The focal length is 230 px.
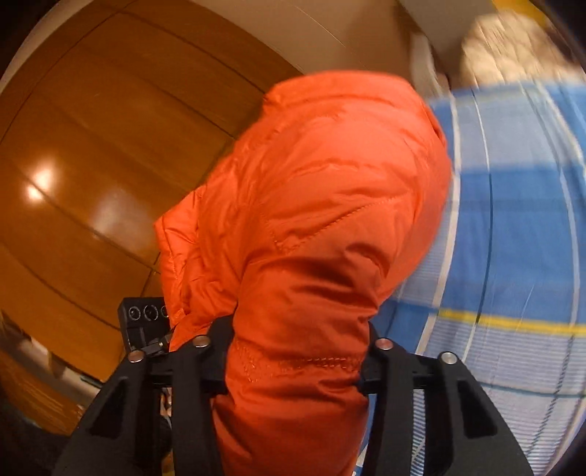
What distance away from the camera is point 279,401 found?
2.45 inches

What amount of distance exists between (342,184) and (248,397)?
0.279 ft

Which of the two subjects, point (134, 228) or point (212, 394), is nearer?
point (212, 394)

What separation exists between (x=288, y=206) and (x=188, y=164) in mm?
1035

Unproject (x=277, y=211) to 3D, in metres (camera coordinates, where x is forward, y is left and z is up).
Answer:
(0.087, 0.006, 0.013)

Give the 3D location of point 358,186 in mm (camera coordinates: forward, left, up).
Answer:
(84, -26, 23)

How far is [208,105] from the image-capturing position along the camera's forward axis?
94.0 centimetres

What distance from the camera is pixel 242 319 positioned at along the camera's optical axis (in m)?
0.08

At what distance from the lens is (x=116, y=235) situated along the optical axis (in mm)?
771

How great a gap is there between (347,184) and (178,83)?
4.129ft

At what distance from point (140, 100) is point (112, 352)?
1251 millimetres

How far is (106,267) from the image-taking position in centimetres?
74.8

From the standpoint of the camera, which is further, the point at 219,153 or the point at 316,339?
the point at 219,153

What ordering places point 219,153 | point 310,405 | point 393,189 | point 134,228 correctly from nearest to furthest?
point 310,405 → point 393,189 → point 134,228 → point 219,153

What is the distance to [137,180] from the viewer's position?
0.80m

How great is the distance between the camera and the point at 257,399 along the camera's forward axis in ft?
0.20

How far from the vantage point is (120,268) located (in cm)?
78.8
